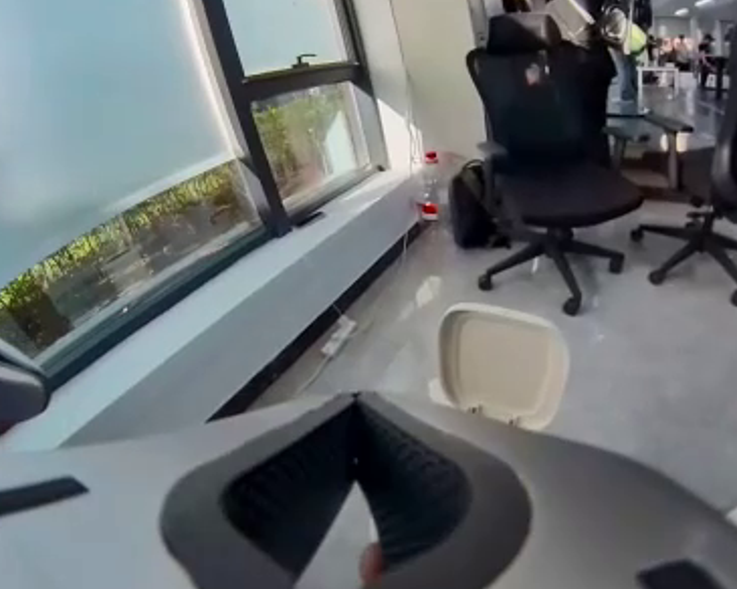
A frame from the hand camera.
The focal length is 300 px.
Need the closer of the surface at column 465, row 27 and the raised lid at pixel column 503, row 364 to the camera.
The raised lid at pixel column 503, row 364

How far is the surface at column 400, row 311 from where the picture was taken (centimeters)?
Approximately 135.1 cm

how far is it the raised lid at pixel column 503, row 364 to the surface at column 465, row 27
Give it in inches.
Approximately 59.9 in

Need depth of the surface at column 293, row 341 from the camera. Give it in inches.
Approximately 47.8 in

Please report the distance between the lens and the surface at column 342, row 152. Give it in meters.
Approximately 1.734 m

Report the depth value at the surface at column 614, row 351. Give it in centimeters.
Approximately 90.3 cm

